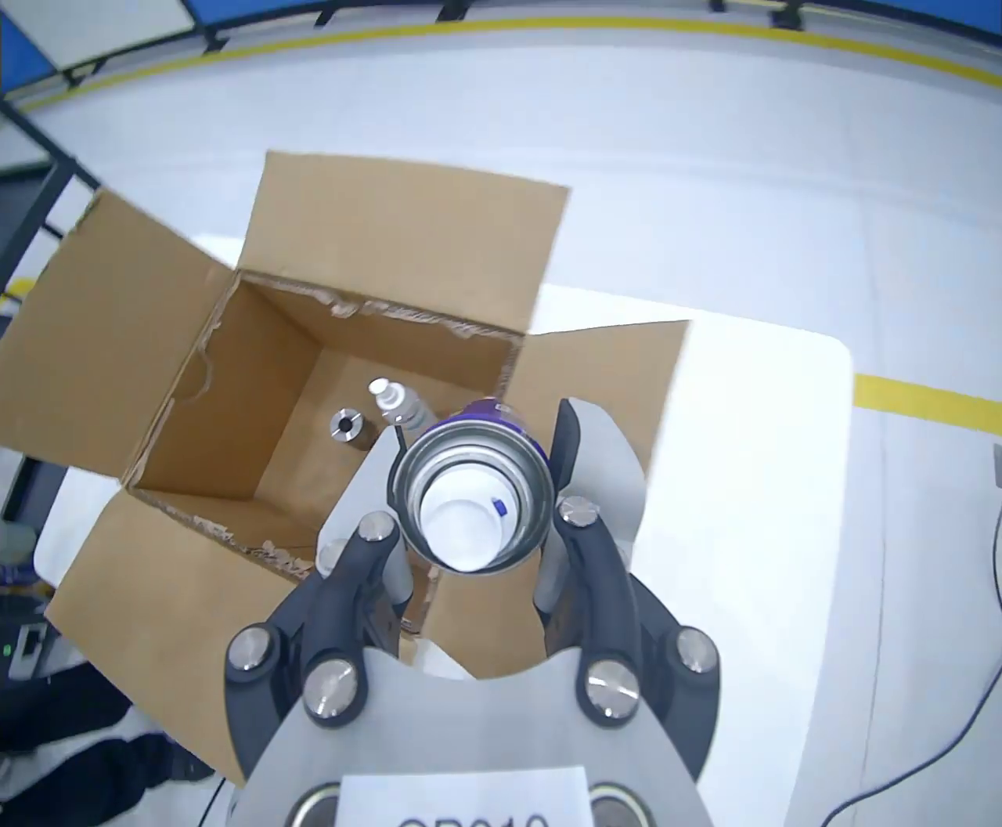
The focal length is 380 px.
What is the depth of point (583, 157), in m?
1.336
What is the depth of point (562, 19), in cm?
161.5
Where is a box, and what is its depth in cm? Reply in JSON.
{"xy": [141, 329], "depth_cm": 32.7}
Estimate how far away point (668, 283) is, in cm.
114.6
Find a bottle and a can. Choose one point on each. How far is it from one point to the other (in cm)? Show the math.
Bottle: pixel (401, 405), depth ≈ 36.8 cm
Can: pixel (476, 500), depth ≈ 8.5 cm
Offset in the image plane ≈ 8.7 cm
Depth offset = 36.8 - 8.5 = 28.3 cm
Straight-line distance = sqrt(offset in the image plane^2 + depth offset^2) = sqrt(8.7^2 + 28.3^2) = 29.6 cm
